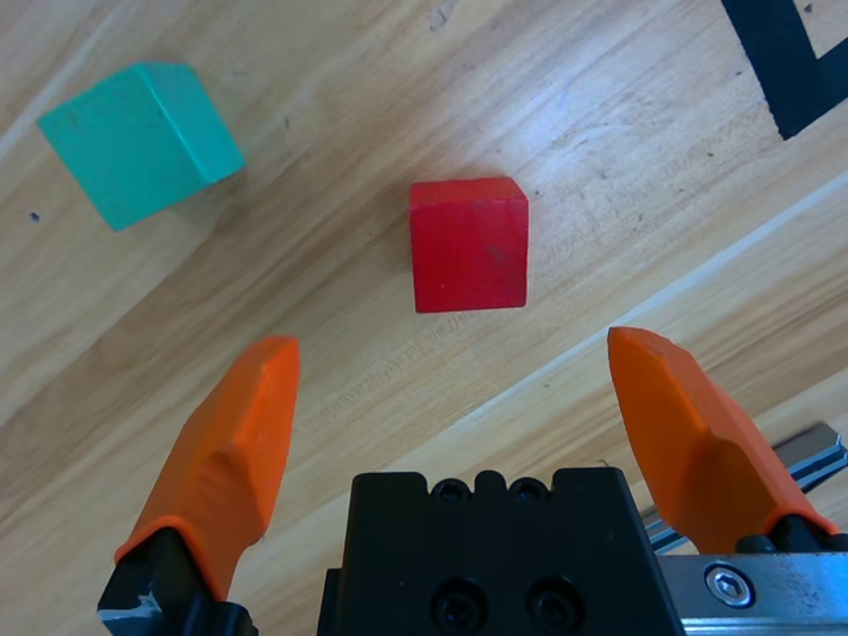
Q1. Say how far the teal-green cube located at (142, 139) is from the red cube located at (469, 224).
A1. Around 0.107 meters.

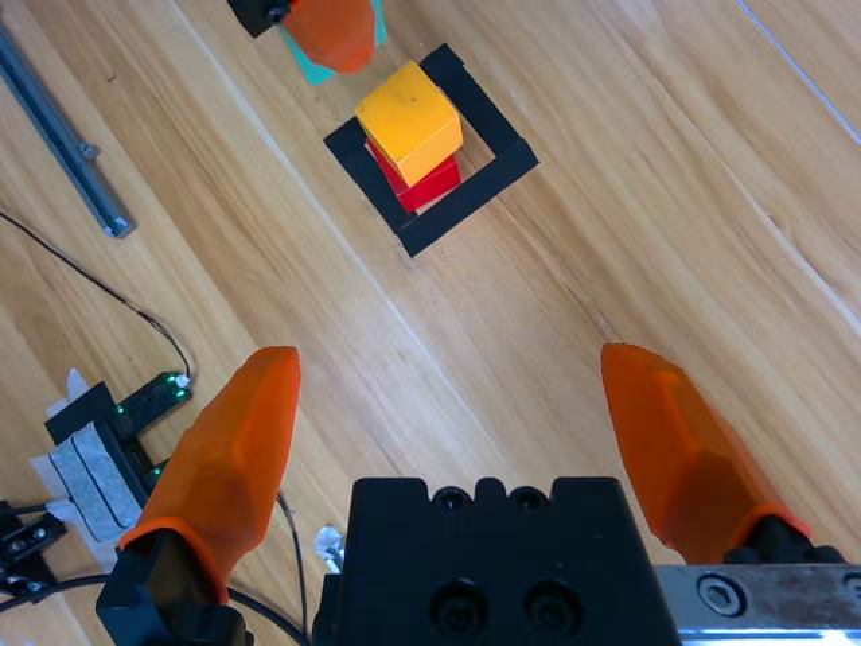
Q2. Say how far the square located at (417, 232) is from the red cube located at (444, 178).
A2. Around 0.040 meters.

